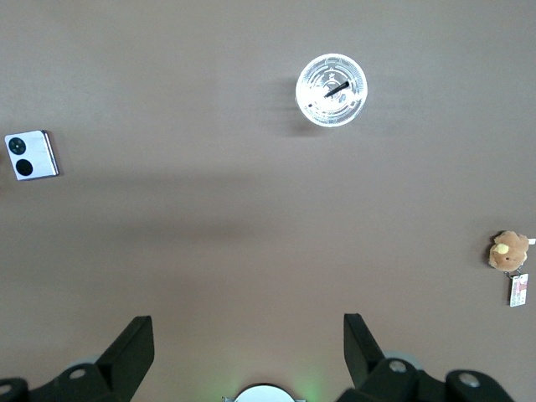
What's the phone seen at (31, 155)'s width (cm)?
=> It measures about 8.4 centimeters.
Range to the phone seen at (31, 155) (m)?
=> I'd estimate 0.607 meters.
